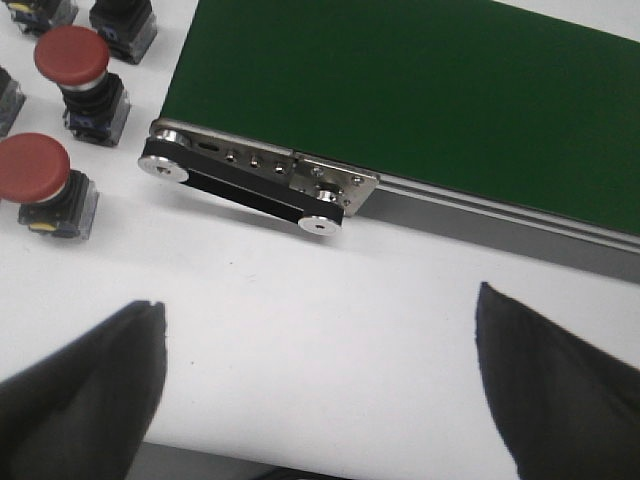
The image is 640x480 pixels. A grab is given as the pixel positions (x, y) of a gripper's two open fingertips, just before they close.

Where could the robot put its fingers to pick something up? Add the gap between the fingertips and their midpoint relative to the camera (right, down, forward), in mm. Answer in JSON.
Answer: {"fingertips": [[32, 100], [134, 68]], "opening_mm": 61, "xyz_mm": [-143, -81, 300]}

